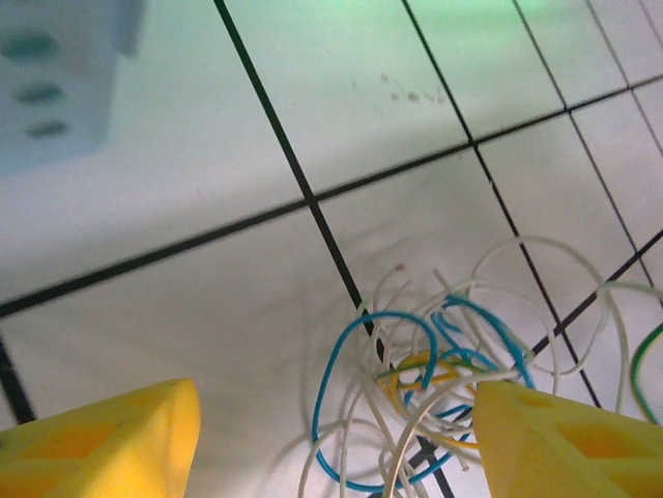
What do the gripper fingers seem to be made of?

Plastic

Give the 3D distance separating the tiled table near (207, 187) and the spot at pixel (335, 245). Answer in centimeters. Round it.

5

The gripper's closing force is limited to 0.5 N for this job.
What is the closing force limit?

The closing force is limited to 0.5 N.

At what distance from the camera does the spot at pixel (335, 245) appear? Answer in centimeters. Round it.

15

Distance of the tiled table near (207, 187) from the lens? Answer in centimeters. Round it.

13

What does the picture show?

A tangle of white, blue, yellow and green wires lies on a white surface with black grid lines, between two yellow gripper fingers, with a blurry pale blue object in the upper left corner.

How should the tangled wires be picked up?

Grip the middle of the bundle gently and lift slowly so that loose strands don't snag.

